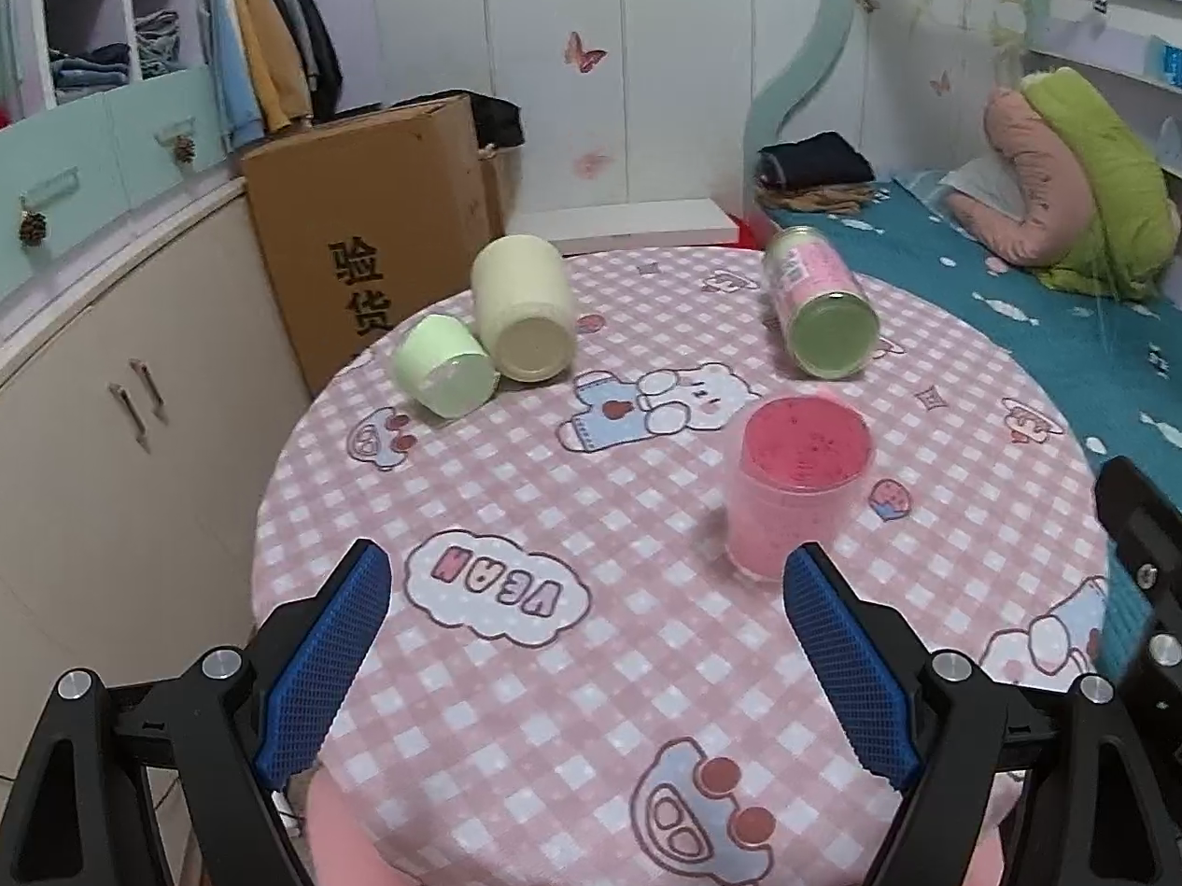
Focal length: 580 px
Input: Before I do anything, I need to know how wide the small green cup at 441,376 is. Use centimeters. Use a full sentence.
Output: In reality, the small green cup at 441,376 is 7.1 centimeters wide.
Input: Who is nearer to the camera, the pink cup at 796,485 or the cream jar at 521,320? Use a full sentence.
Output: Of the pink cup at 796,485 and the cream jar at 521,320, nearest the camera position is the pink cup.
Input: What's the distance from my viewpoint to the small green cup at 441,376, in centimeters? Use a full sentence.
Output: From the lens, the small green cup at 441,376 is about 35.9 centimeters away.
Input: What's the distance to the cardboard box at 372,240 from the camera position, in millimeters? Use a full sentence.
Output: The range from the camera to the cardboard box at 372,240 is 1075 millimeters.
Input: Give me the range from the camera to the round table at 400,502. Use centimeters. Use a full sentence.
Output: The round table at 400,502 is at a depth of 32.1 centimeters.
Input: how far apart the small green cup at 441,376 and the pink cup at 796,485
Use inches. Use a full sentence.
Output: The real-world distance between the small green cup at 441,376 and the pink cup at 796,485 is approximately 9.0 inches.
